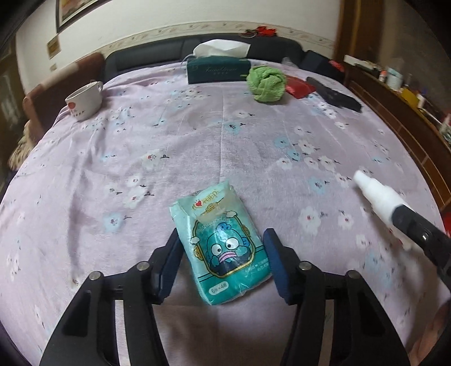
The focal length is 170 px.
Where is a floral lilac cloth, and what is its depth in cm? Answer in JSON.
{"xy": [197, 135], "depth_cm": 20.5}
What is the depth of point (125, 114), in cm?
25.2
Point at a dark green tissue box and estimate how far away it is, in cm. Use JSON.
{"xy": [218, 69], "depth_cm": 31.2}
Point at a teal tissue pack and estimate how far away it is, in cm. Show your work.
Pixel: (222, 245)
Edge pixels: (186, 255), (257, 230)
Span in the image = sqrt((257 - 186)^2 + (255 - 230)^2) = 75 px
Actual span: about 4.9 cm
Distance from the camera = focal length * actual span / span in the image = 170 * 4.9 / 75 = 11.1 cm
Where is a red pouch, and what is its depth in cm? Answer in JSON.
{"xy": [300, 88], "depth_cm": 30.5}
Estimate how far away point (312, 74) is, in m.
0.449
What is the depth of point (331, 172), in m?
0.171
